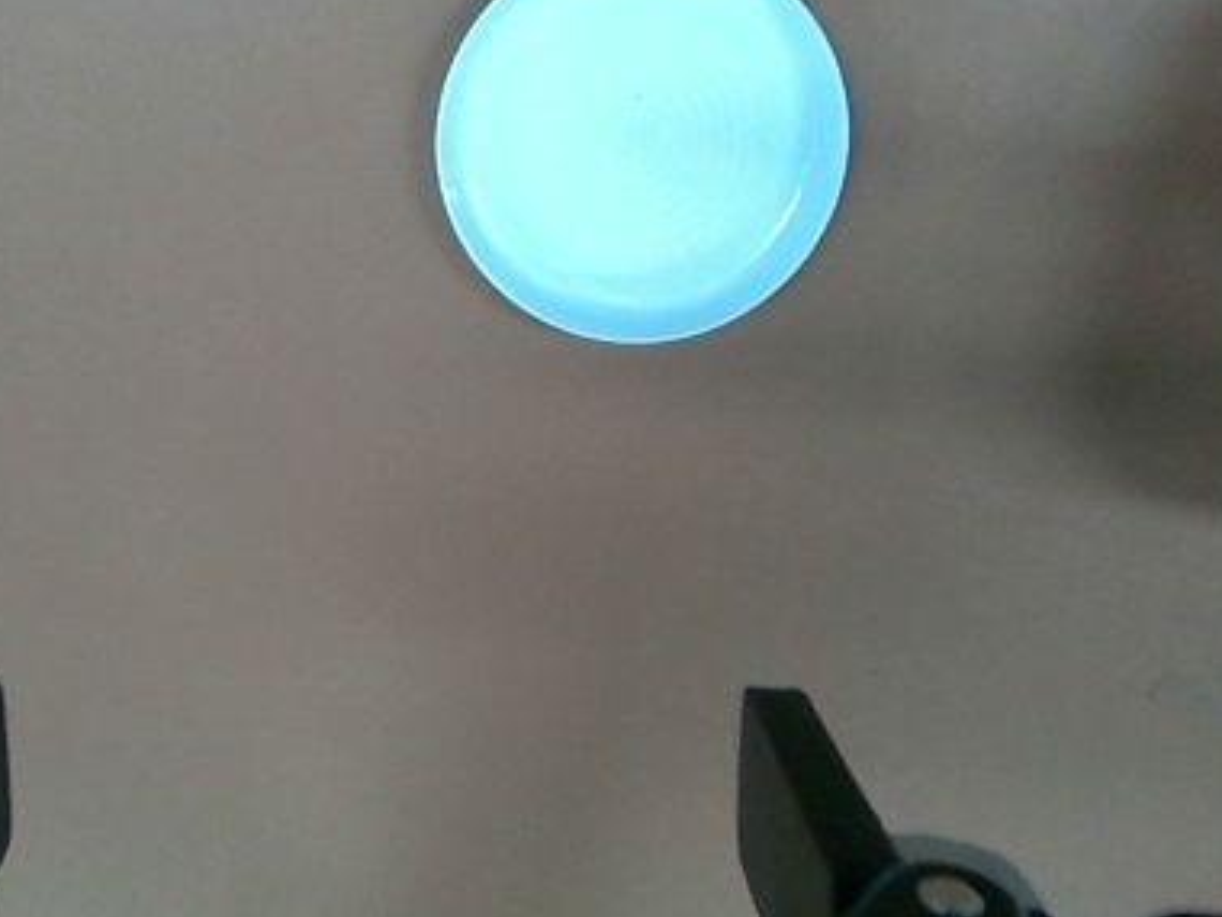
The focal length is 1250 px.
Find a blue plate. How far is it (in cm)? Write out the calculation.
Location: (644, 104)
Endpoints: (438, 138), (847, 138)
Apparent size = 847 - 438 = 409 px
Actual size ~ 18.4 cm
Depth = focal length * actual size / apparent size = 1250 * 18.4 / 409 = 56.2 cm
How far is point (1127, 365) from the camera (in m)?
0.59
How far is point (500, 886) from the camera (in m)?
0.68
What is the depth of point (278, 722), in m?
0.66
